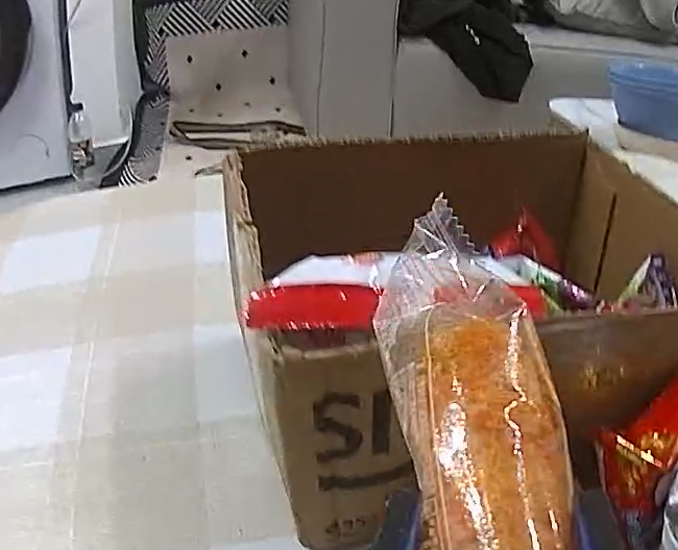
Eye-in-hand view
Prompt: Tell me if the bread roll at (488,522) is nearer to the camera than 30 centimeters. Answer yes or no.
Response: Yes.

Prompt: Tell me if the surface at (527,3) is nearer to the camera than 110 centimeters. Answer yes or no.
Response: No.

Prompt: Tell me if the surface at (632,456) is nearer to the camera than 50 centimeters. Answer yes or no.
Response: Yes.

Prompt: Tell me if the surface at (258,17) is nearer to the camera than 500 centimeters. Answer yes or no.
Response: Yes.

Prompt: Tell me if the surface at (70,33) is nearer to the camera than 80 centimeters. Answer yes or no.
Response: No.

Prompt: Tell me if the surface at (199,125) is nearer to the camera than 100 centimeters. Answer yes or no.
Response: No.

